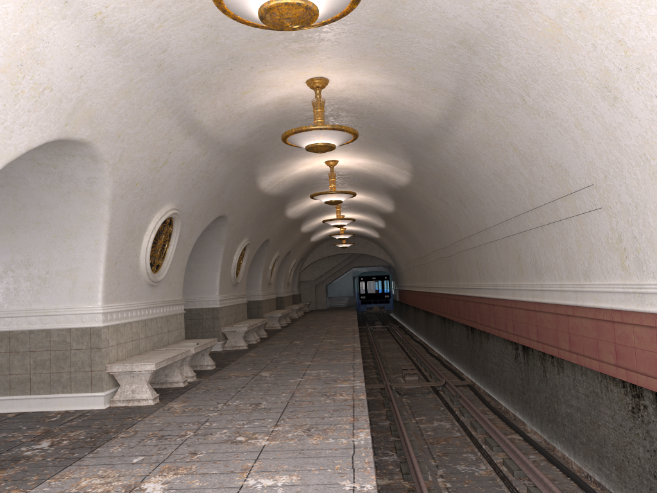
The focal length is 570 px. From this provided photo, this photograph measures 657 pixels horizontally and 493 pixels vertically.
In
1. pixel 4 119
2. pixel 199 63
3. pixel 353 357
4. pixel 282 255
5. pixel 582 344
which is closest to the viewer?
pixel 4 119

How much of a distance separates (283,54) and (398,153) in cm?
456

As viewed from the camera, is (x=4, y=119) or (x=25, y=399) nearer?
(x=4, y=119)

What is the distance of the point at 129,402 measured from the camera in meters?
6.88

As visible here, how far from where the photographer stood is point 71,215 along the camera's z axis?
6.69 m

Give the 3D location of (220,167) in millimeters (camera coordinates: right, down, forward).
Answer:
(-1764, -1293, 9285)

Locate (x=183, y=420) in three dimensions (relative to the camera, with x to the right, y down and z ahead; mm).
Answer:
(-1510, 1818, 5938)

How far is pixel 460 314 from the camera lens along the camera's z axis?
44.7 feet

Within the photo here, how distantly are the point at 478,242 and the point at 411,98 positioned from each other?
13.3 ft

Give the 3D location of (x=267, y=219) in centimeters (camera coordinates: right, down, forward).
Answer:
(-164, -74, 1539)

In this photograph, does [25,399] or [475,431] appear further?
[475,431]

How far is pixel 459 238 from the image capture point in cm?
1232

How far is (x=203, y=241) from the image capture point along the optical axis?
12.6 meters

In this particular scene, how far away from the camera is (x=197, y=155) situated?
8154 millimetres

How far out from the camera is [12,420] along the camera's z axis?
638cm

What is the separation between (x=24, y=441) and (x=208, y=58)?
165 inches

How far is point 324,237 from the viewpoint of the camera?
94.4 feet

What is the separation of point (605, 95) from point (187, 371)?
670 cm

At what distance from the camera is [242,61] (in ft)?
20.9

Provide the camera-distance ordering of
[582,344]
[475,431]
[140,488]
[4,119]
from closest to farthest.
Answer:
[140,488]
[4,119]
[582,344]
[475,431]

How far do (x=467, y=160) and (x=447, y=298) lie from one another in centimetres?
759

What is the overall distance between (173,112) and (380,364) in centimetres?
1019

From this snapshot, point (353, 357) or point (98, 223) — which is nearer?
point (98, 223)
